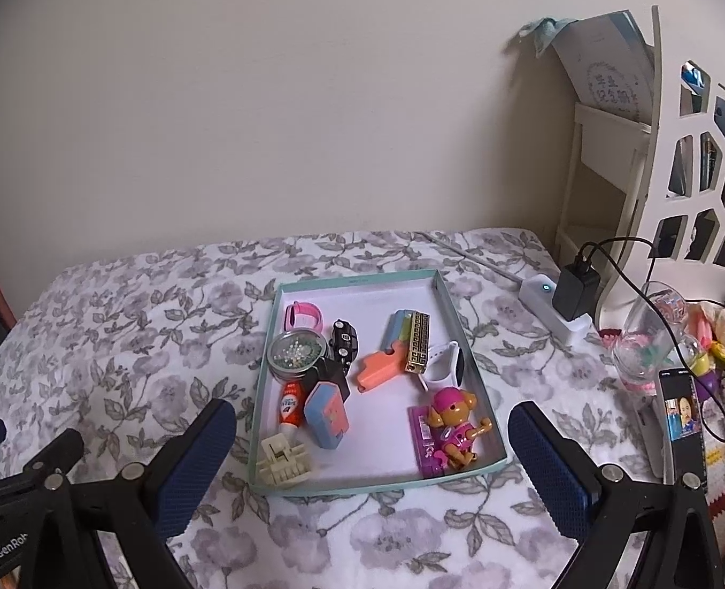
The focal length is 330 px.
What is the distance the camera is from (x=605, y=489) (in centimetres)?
5.3

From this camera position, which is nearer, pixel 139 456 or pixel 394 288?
pixel 139 456

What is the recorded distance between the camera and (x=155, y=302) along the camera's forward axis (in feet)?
1.69

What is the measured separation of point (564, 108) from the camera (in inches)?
18.60

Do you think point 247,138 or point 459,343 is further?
point 247,138

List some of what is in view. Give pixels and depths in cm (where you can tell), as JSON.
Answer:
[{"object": "cream clip", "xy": [283, 460], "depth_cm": 24.6}, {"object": "orange toy gun", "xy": [379, 369], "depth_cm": 34.3}, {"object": "glass jar", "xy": [641, 345]}, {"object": "gold harmonica", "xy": [418, 349], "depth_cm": 34.1}, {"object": "floral bedspread", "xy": [149, 324], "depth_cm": 47.2}, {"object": "glue tube", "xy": [288, 406], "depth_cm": 31.5}]

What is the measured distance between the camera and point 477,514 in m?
0.23

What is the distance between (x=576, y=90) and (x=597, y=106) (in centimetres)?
5.9

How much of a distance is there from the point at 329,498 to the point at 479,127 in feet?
2.01

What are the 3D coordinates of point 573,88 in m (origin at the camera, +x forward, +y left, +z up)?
(0.441, -0.401, 0.402)

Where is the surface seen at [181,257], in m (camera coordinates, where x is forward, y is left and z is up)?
(0.637, 0.393, 0.083)

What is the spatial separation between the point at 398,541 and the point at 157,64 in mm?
835

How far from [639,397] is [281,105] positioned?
71.7cm

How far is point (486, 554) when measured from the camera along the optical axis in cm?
19.8

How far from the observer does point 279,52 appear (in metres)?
0.45

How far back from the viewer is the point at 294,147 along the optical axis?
564 mm

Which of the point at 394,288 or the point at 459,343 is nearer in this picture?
the point at 459,343

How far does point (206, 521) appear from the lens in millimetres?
234
